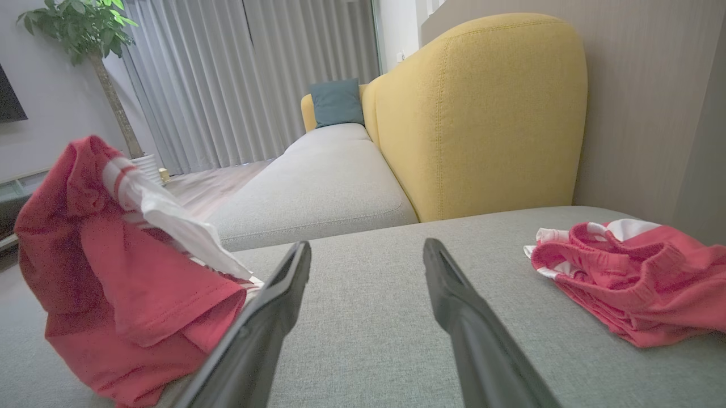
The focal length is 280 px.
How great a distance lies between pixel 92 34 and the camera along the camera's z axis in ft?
8.11

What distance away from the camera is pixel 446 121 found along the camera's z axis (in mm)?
509

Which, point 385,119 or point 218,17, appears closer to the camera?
point 385,119

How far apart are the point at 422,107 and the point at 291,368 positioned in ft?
1.65

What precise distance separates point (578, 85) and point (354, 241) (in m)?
0.48

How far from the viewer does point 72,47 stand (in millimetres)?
2390

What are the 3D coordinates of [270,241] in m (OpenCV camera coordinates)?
(-0.208, 0.032, 0.626)

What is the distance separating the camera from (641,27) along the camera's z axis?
1.308ft

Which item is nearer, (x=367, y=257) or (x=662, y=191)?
(x=367, y=257)

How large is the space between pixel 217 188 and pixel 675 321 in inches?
114.95

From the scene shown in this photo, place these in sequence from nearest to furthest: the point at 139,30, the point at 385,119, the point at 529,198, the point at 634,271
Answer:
1. the point at 634,271
2. the point at 529,198
3. the point at 385,119
4. the point at 139,30

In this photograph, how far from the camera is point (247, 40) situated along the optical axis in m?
3.15

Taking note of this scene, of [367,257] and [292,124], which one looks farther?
[292,124]

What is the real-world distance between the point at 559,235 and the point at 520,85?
308 millimetres

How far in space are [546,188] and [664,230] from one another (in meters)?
0.31

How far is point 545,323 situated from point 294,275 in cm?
23.5

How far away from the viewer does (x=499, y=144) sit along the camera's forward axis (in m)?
0.51

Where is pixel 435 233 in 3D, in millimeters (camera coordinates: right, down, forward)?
(107, 9, 416)

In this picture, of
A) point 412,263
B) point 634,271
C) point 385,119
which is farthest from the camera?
point 385,119

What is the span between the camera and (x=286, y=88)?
339.0cm

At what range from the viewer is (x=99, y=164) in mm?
199

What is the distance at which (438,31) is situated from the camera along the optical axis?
130.4 cm

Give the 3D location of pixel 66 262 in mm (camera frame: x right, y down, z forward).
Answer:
(-229, 27, 205)
